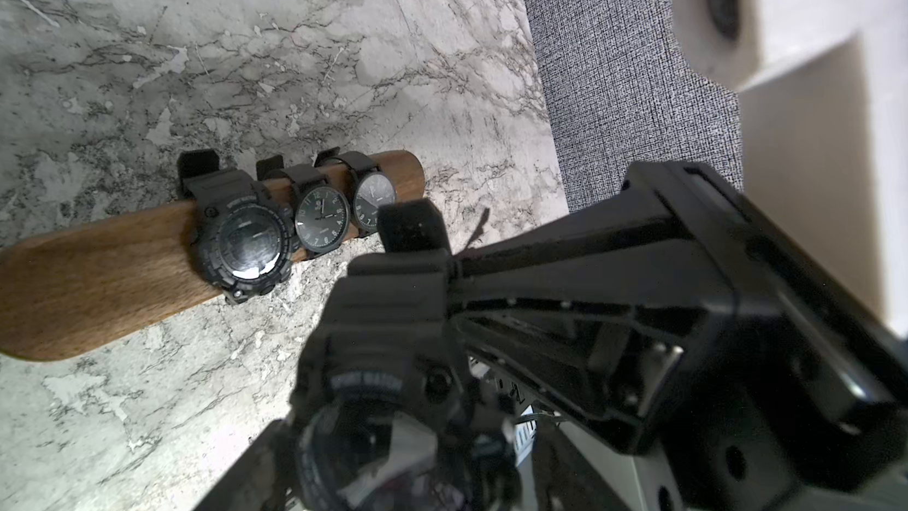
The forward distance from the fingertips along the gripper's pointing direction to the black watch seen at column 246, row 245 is 4in.
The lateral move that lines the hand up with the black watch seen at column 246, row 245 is 3in left.
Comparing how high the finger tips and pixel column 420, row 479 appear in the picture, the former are higher.
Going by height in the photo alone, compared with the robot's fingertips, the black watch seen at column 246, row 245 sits higher.
